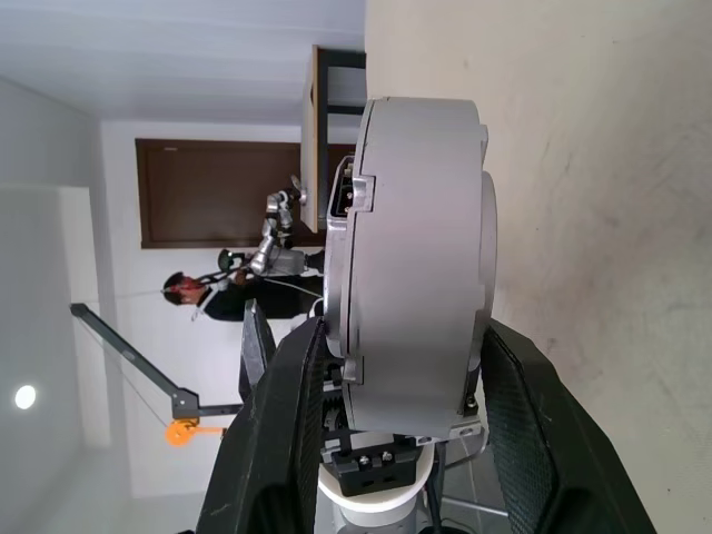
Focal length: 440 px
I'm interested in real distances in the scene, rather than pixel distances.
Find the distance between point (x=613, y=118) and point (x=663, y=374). That's roughly 3.7 inches.
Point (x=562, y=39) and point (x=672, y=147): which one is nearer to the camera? That would be point (x=672, y=147).
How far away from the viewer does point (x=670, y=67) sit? Its depth is about 5.4 inches.
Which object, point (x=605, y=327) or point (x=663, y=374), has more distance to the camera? The farther one is point (x=605, y=327).
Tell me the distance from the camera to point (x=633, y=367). It's 6.2 inches away.
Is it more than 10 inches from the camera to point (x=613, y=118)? No
